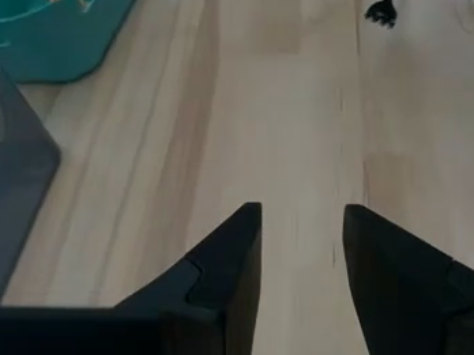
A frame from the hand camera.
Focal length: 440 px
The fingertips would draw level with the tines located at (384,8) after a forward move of 26 cm.
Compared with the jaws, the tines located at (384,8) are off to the right.
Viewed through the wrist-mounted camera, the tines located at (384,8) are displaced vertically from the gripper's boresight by 4 cm up.
